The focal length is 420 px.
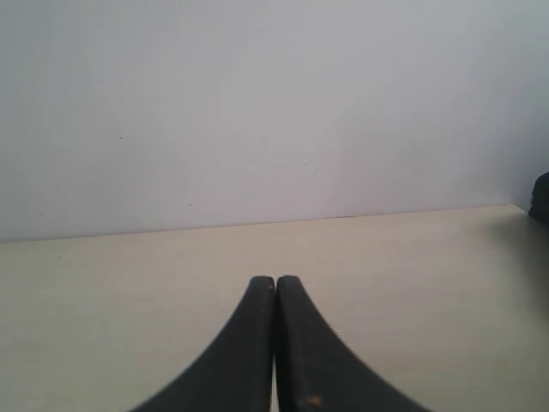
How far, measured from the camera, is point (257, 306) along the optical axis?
0.315 ft

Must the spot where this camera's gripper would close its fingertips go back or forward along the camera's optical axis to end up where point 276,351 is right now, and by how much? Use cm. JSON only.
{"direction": "back", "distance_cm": 1.8}

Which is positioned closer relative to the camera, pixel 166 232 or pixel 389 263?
pixel 389 263

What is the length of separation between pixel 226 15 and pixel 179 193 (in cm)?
28.3

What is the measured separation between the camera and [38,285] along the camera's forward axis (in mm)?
573

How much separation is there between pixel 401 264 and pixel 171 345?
0.313 m

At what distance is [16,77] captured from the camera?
619mm

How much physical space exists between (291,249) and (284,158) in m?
0.150

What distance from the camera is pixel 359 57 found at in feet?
2.056

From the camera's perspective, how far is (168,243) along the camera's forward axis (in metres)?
0.662

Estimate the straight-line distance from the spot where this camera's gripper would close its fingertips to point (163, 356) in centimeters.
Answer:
35.9

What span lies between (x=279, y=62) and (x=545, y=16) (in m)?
0.391

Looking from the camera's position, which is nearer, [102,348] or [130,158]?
[102,348]

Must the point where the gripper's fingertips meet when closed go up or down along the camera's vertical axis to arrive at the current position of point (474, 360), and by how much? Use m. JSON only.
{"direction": "down", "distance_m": 0.130}

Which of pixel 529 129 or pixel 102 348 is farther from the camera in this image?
pixel 529 129

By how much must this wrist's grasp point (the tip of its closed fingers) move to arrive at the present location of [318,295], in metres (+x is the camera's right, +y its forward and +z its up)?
(0.054, 0.394, -0.095)

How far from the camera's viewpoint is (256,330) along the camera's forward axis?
0.086 meters

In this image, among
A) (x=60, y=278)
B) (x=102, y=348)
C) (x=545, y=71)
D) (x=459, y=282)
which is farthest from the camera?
(x=545, y=71)

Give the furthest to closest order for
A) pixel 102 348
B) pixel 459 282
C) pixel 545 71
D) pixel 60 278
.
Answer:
pixel 545 71, pixel 60 278, pixel 459 282, pixel 102 348

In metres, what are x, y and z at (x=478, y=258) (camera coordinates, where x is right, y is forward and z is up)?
(0.279, 0.580, -0.094)

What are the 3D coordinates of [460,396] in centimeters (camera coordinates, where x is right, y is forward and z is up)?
(16.2, 37.0, -17.9)

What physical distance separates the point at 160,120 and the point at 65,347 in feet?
1.113

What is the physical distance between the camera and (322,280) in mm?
543

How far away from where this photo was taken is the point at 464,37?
62.2 centimetres

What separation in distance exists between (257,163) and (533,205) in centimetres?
47.0

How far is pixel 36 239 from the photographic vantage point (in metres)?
0.714

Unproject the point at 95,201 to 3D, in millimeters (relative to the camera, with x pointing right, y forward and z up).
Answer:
(-289, 694, -19)
